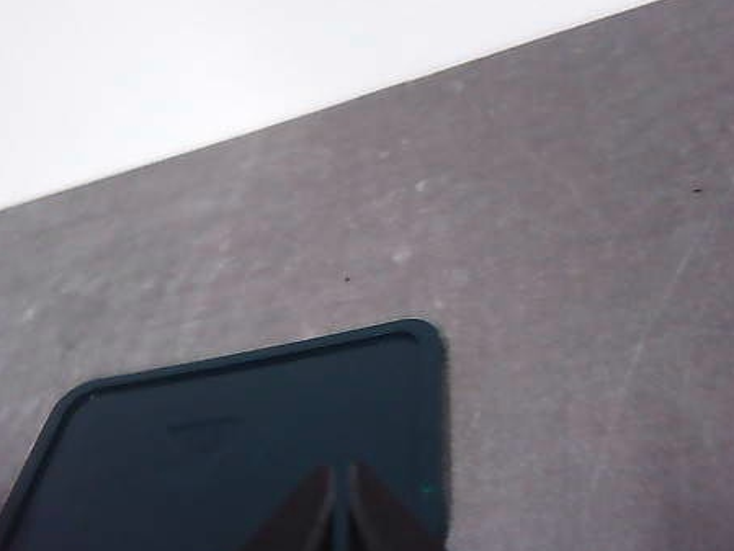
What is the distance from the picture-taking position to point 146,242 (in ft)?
2.117

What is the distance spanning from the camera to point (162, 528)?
0.380m

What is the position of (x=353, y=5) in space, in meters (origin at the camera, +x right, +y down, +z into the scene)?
(-0.012, -0.243, 0.680)

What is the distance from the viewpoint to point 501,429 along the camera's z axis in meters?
0.369

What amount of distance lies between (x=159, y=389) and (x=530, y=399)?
0.236m

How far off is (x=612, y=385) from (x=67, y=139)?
61.5cm

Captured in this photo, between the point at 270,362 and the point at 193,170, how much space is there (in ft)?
1.104

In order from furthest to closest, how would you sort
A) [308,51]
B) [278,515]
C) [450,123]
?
[308,51], [450,123], [278,515]

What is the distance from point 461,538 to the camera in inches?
12.96

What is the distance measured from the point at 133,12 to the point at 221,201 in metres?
0.195

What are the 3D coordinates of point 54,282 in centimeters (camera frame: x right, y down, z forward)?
(-27.6, 0.6, 64.5)

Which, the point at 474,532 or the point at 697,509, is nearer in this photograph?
the point at 697,509

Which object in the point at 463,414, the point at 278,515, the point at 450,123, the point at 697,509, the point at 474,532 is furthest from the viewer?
the point at 450,123

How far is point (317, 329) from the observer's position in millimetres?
473

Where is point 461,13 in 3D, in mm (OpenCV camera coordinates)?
(85, -236, 686)

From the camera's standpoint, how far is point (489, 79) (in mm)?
669

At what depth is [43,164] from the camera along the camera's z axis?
78.1 cm

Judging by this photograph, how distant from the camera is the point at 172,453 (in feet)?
1.376

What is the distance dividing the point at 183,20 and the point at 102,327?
0.998ft

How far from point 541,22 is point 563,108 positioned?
0.467 feet

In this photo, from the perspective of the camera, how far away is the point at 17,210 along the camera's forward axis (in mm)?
802

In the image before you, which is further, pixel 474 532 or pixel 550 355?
pixel 550 355

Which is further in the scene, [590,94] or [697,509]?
[590,94]
